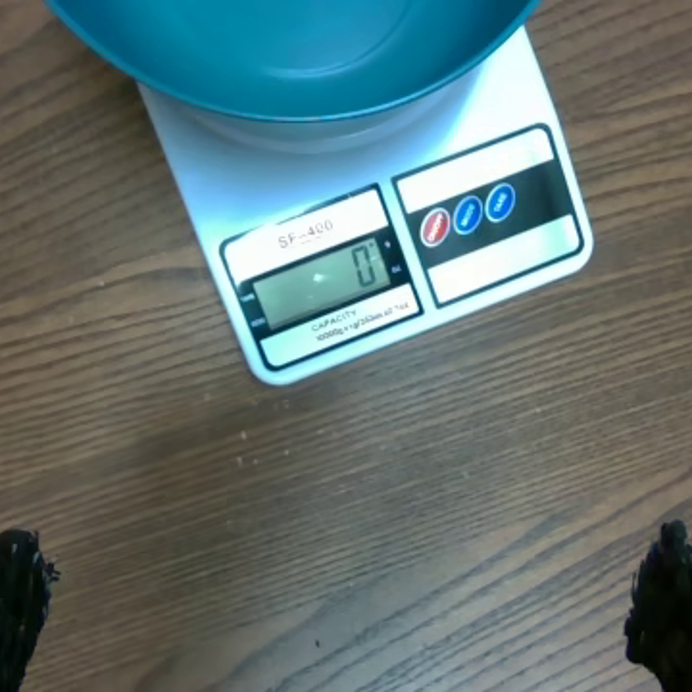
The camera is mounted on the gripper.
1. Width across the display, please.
2.1 cm
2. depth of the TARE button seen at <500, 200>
25.3 cm
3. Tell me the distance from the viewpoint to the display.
25.0 cm
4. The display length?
5.1 cm
